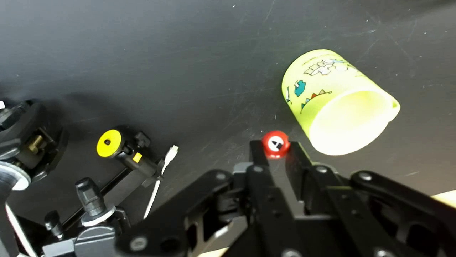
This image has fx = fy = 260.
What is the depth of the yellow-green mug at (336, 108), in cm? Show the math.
Real size ≈ 12.6 cm
Opposite edges: (287, 70), (374, 138)
Size in pixels = √((374 - 287)² + (138 - 70)²) = 110 px
Depth = focal length × real size / size in pixels = 260 × 12.6 / 110 = 29.8 cm
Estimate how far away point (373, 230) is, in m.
0.08
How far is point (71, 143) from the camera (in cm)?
34.1
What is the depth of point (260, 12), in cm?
27.8
